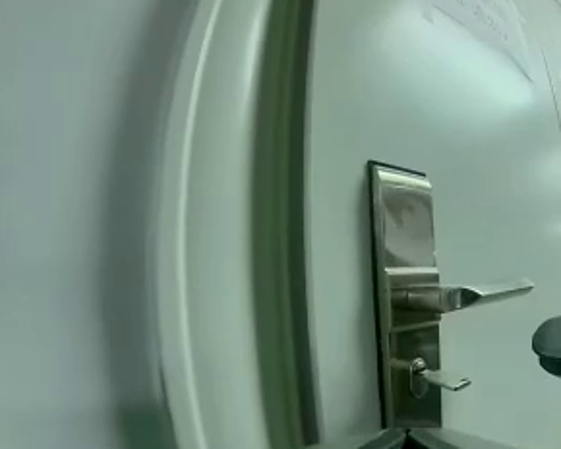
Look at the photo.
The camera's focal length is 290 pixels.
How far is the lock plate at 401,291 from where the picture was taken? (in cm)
23.1
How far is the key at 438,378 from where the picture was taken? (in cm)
22.0
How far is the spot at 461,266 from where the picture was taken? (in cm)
27.1
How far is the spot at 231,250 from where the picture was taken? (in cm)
23.2
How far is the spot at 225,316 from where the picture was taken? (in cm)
22.0
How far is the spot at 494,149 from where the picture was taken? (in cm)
33.0
